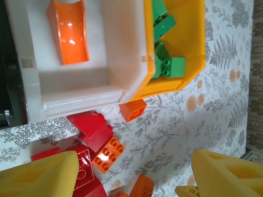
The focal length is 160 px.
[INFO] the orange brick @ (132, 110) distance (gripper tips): 14.4 cm
